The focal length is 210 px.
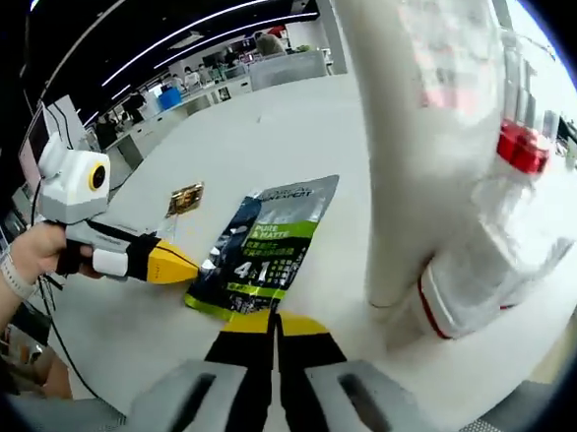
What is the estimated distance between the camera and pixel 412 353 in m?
0.097

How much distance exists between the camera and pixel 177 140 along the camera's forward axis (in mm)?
590

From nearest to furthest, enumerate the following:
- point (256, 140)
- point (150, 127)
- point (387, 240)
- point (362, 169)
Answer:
point (387, 240) < point (362, 169) < point (256, 140) < point (150, 127)

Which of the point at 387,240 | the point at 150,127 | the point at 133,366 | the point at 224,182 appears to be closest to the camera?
the point at 387,240

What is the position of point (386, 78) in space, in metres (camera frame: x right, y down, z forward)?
(0.019, -0.026, 0.030)

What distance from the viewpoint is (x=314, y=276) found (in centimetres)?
15.8

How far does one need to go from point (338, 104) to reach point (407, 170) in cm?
49.8

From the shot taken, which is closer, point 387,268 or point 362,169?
point 387,268

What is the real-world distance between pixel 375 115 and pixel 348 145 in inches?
11.01

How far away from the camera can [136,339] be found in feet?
0.459

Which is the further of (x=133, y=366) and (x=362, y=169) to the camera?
(x=362, y=169)

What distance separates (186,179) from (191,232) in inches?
6.16

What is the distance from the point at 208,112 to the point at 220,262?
836mm

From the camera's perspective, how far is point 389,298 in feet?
0.286

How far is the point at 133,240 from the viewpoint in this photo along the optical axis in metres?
0.148

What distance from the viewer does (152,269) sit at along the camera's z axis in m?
0.136

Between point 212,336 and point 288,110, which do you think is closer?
point 212,336

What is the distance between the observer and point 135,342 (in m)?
0.136

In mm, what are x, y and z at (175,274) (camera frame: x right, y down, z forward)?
(-94, 49, 150)

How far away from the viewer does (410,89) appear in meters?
0.028

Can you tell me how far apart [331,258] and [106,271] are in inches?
7.19

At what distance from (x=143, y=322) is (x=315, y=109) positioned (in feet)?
1.695

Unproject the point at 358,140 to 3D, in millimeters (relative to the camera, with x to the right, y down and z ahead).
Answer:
(112, -120, 300)
